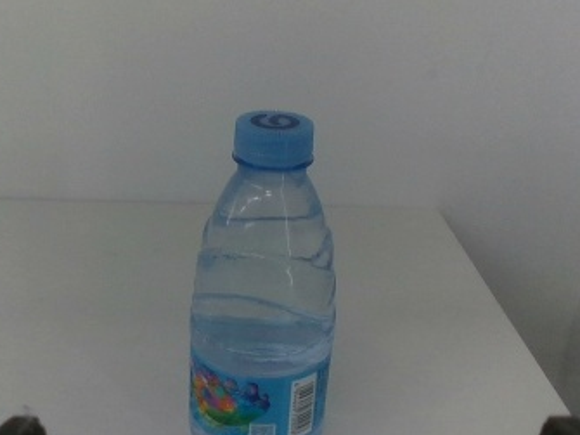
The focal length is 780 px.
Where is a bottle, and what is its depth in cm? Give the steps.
Location: (264, 283)
Edges: (194, 288), (332, 299)
Span in the image = √((332 - 194)² + (299 - 288)²) = 138 px
Real span ≈ 6.0 cm
Distance from the camera = focal length · real span / span in the image = 780 · 6.0 / 138 = 33.9 cm
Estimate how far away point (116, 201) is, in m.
0.639
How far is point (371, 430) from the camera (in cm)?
40.3
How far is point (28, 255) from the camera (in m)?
0.555
